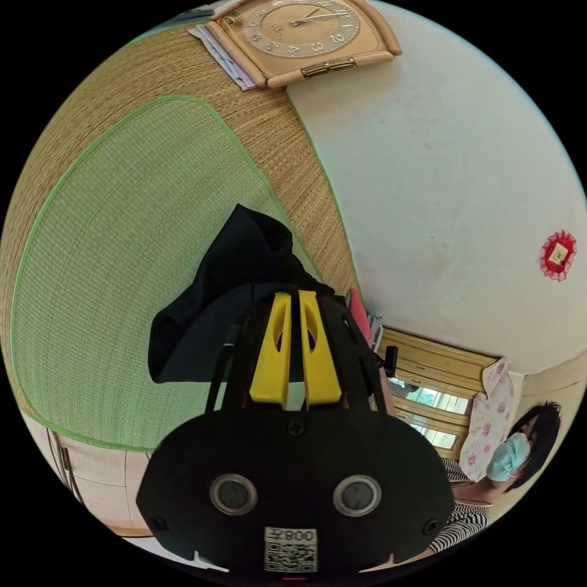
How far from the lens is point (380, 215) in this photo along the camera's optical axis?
56.6 cm

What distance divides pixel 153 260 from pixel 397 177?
65.0 centimetres

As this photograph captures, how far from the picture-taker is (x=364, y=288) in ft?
3.839

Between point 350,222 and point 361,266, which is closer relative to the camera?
point 350,222

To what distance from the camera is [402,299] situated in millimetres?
1052

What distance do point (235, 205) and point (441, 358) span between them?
1955mm

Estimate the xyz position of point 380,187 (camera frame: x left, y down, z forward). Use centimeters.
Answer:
(-28.0, -37.1, 45.8)

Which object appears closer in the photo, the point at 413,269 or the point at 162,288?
the point at 162,288

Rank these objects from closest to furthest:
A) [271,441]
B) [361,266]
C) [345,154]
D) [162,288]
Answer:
1. [271,441]
2. [162,288]
3. [345,154]
4. [361,266]

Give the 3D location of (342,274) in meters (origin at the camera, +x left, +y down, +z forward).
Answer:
(-0.239, -0.127, 0.855)

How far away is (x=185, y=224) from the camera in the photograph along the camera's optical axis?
0.243 meters

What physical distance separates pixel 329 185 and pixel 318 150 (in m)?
0.138

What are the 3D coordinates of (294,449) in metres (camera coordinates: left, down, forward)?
(0.000, 0.046, 0.041)

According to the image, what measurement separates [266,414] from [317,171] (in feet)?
2.055

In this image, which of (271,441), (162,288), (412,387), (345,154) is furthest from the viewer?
(412,387)

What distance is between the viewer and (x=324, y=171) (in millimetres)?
494

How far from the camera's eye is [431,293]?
32.28 inches

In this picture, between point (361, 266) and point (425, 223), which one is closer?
point (425, 223)

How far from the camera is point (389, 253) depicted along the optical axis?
73.5 centimetres

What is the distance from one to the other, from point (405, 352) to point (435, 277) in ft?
3.451

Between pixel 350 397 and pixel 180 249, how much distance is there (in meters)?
0.316

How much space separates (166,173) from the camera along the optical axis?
18.4 cm

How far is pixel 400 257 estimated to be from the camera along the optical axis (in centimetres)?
71.9
